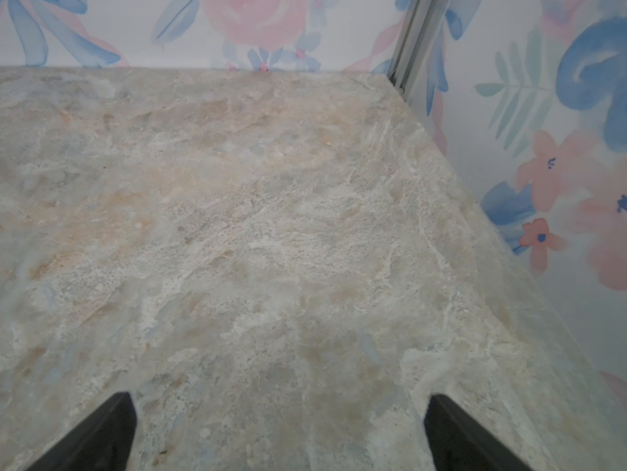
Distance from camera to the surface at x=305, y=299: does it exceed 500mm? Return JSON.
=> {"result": false}
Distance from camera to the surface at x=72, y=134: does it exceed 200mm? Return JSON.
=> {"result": true}
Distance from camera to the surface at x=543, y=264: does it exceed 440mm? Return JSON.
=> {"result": false}
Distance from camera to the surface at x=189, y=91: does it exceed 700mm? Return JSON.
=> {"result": false}
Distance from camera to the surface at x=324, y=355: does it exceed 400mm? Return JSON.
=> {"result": false}
